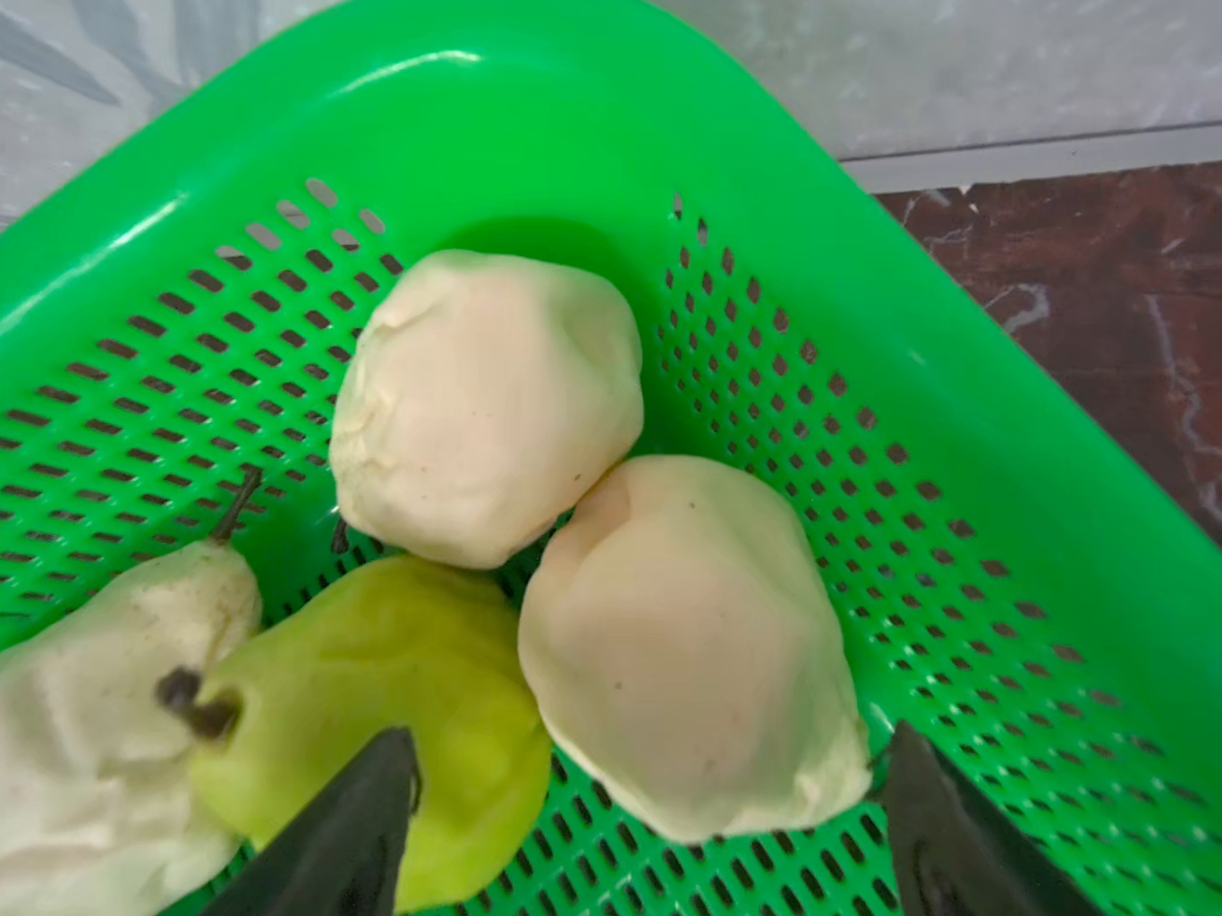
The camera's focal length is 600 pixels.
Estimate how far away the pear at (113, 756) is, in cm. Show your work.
Physical size: about 6.5 cm
Edges: (28, 640), (205, 882)
Size in the image = sqrt((205 - 28)^2 + (882 - 640)^2) = 300 px
Distance = focal length * physical size / size in the image = 600 * 6.5 / 300 = 13.0 cm
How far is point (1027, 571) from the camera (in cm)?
9.1
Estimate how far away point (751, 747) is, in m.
0.11
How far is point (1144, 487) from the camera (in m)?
0.08
